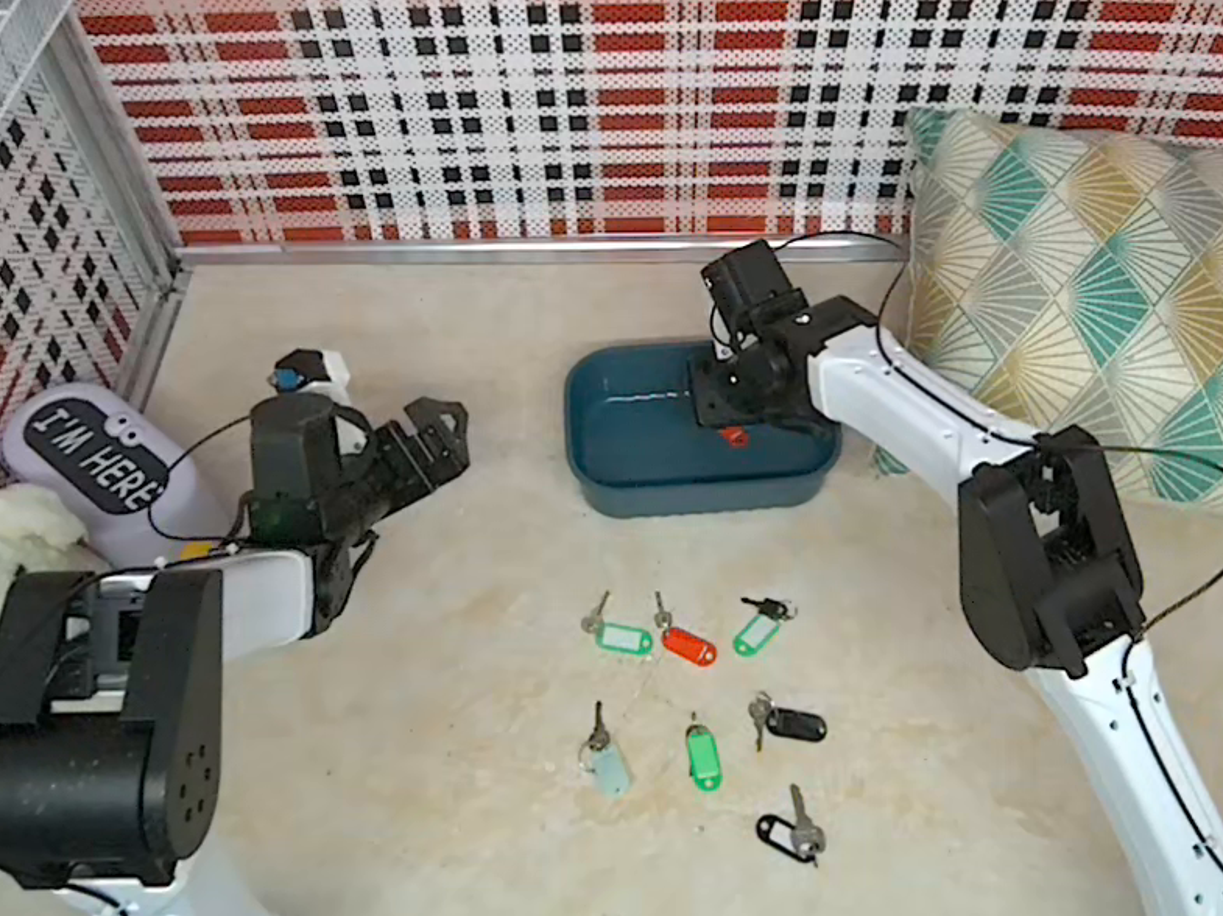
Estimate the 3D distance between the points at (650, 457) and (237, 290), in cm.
49.6
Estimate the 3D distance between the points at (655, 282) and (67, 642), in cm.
78.1
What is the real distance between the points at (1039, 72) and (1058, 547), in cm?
61.1
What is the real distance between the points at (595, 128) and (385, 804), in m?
0.675
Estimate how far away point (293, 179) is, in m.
1.233
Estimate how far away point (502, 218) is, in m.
1.277
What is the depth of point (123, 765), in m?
0.479
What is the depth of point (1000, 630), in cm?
65.9
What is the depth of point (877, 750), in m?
0.892
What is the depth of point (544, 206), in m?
1.278
